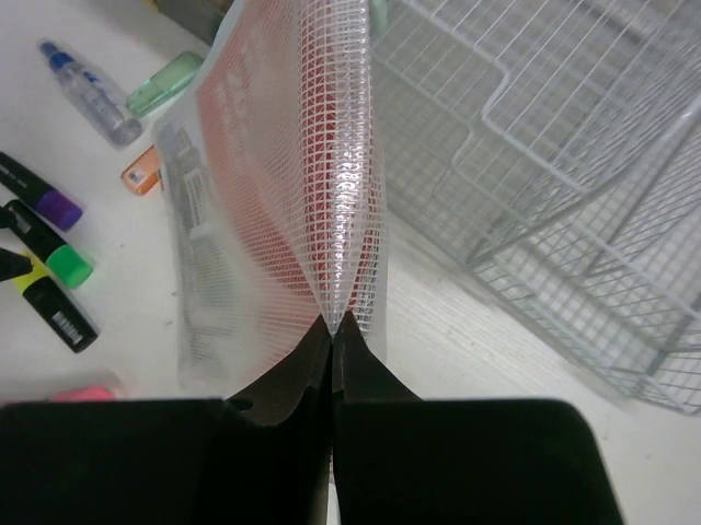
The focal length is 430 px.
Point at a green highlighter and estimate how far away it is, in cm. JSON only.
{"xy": [179, 73], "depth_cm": 41.9}
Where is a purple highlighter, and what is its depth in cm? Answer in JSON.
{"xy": [37, 194], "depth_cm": 39.6}
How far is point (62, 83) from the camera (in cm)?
41.0
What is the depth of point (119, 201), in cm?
41.0
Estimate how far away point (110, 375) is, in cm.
38.2
